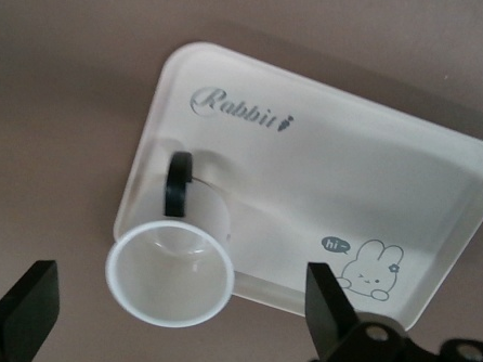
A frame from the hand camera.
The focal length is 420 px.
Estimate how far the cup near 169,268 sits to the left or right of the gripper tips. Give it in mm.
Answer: 25 to the left
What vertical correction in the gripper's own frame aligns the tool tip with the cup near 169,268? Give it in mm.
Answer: 84 down
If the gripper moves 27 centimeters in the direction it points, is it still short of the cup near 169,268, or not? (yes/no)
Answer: No.
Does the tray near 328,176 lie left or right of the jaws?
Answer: right
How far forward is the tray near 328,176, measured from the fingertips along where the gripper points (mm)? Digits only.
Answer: 209
